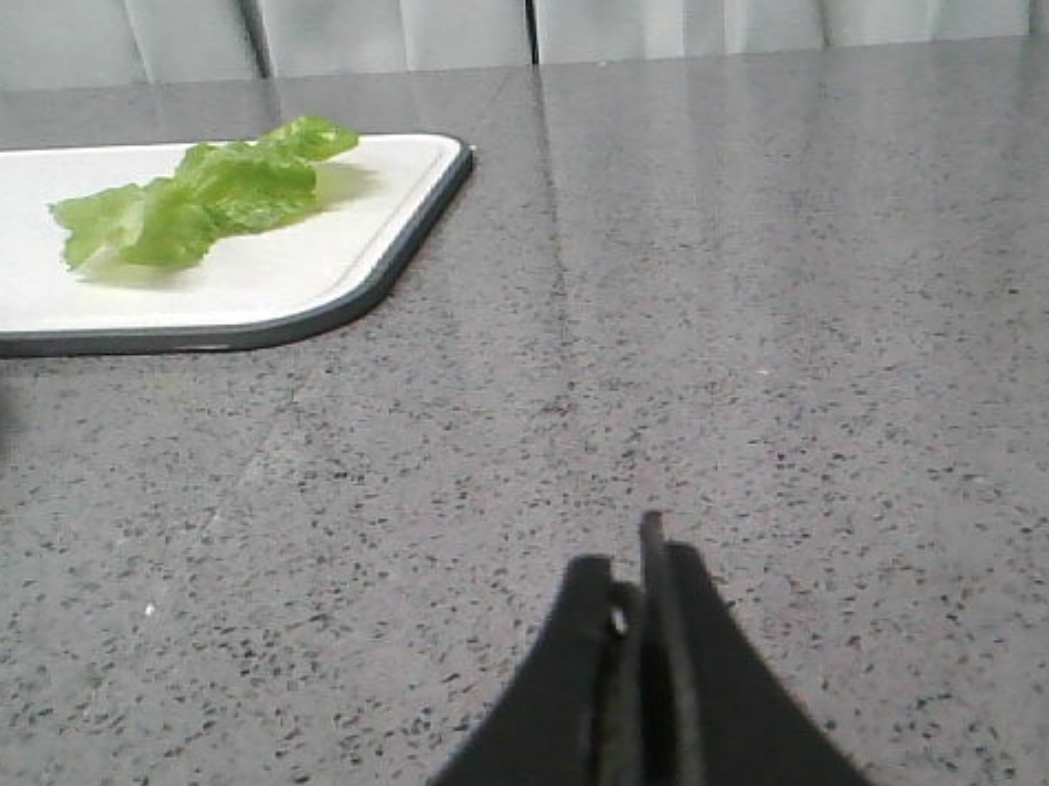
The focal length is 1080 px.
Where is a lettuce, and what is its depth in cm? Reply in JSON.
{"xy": [252, 186], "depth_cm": 47.9}
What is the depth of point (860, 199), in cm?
47.0
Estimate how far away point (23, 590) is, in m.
0.266
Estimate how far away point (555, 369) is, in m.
0.349
